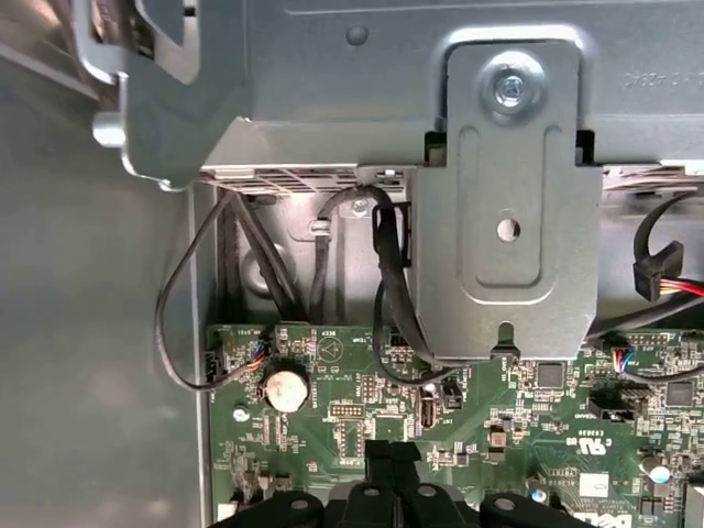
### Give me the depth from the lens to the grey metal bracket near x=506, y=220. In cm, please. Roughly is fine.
approximately 12 centimetres

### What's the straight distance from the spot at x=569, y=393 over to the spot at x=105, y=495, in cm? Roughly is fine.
approximately 19 centimetres

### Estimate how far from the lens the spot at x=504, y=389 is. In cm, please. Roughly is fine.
approximately 20 centimetres

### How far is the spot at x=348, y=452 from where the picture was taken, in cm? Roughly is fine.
approximately 21 centimetres

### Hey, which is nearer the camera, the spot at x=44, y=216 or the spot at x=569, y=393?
the spot at x=44, y=216

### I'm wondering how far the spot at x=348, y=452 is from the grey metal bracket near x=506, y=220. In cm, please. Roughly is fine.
approximately 15 centimetres

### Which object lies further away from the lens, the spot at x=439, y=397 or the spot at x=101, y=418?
the spot at x=439, y=397

